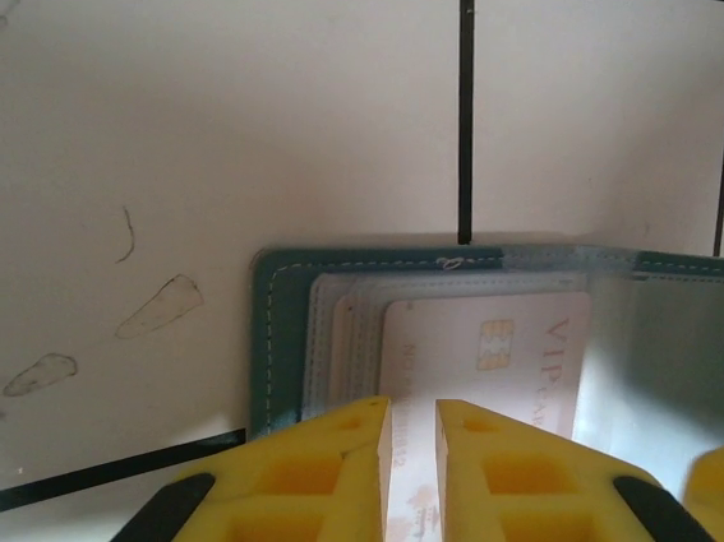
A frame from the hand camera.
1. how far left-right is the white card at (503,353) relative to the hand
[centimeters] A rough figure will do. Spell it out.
right: two centimetres
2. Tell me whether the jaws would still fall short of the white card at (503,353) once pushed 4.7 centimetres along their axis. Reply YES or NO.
NO
